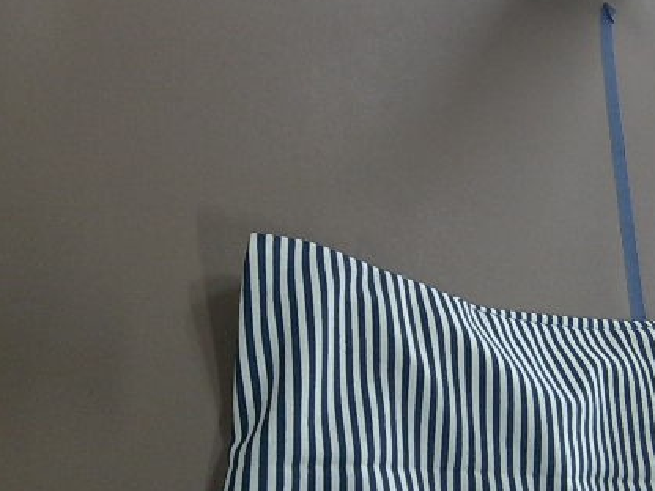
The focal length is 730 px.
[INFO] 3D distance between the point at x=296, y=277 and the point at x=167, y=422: 0.074 m
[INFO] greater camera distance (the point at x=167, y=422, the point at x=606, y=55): the point at x=606, y=55
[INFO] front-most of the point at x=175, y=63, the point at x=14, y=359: the point at x=14, y=359
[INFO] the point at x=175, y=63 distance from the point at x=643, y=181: 0.270 m
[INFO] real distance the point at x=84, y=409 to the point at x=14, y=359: 0.030 m
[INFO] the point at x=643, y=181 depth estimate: 0.418 m
